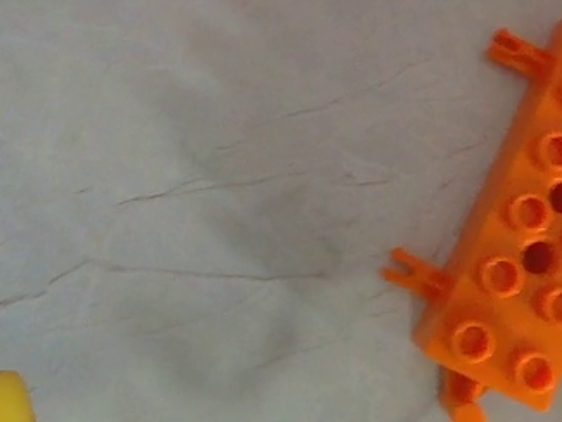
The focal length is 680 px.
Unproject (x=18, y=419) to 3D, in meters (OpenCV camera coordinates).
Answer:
(-0.035, 0.028, 0.097)

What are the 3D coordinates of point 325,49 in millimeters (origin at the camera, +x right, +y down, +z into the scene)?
(12, -42, 175)

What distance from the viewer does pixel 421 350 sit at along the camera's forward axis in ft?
0.57

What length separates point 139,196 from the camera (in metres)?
0.17

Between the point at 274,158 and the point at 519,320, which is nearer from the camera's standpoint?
the point at 519,320

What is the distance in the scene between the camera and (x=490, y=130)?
0.571ft

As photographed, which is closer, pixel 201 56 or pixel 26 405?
pixel 26 405

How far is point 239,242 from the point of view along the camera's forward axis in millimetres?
174

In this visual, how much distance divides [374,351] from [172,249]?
0.06 m

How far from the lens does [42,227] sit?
17.5cm

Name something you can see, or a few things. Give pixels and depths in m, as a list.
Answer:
- long orange brick (559, 210): 0.159 m

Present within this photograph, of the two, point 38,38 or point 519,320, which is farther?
point 38,38

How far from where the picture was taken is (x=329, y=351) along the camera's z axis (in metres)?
0.17

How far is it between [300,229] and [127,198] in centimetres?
4.4

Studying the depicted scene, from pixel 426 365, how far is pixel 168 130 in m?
0.09

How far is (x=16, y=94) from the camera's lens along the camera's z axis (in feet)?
0.58

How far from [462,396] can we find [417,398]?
0.62 inches

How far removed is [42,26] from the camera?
176 mm
